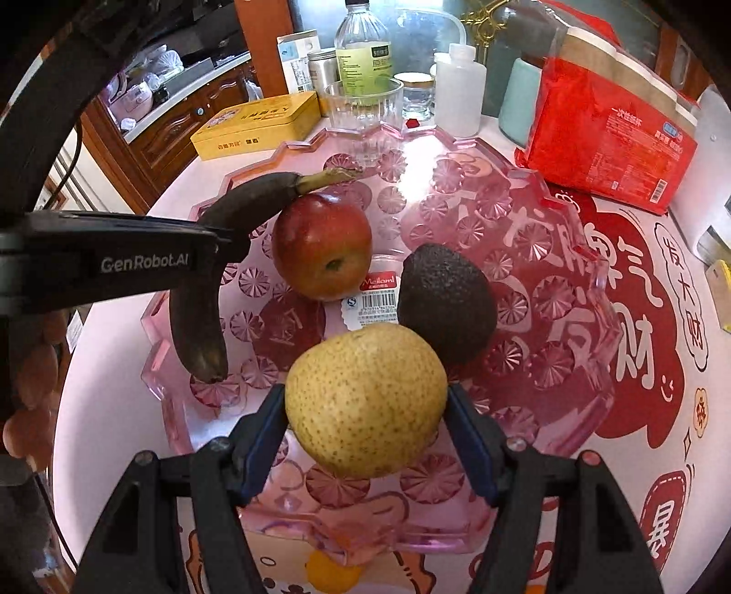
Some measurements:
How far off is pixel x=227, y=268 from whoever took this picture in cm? Roughly 17.4 centimetres
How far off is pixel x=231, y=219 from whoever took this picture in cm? Roughly 13.9 centimetres
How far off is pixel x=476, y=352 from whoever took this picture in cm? Roughly 13.5 centimetres
